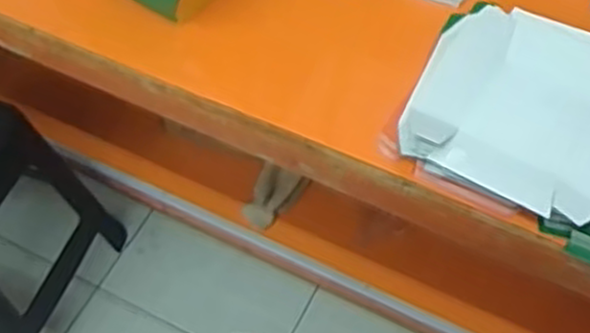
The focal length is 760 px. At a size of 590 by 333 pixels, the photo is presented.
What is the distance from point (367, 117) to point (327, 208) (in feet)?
2.180

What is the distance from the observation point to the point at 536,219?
2.051 ft

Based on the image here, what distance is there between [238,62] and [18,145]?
60.2 cm

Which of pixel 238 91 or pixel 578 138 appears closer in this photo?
pixel 578 138

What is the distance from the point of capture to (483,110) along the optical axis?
649 millimetres

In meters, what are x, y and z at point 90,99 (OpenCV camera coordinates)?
(-0.426, -0.141, 1.604)

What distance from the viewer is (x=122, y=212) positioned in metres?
1.571

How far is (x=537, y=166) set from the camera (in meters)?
0.623

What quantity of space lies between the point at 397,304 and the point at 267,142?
712 millimetres

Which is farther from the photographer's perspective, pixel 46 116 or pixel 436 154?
pixel 46 116

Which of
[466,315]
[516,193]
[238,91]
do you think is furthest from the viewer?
[466,315]

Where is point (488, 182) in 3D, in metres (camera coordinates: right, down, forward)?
(0.155, 0.013, 0.606)

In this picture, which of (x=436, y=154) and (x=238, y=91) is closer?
(x=436, y=154)

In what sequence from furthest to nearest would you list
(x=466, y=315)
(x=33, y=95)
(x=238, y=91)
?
(x=33, y=95) → (x=466, y=315) → (x=238, y=91)

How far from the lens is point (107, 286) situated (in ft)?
5.007

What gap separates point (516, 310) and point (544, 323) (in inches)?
2.01

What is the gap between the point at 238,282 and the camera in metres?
1.563

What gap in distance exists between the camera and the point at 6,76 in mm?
1590

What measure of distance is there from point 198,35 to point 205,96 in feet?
0.238

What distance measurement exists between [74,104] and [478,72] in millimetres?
1141

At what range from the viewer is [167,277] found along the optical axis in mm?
1564

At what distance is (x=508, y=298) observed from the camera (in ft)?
4.284

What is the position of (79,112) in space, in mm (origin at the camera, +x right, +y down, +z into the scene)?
(-451, -113, 1617)
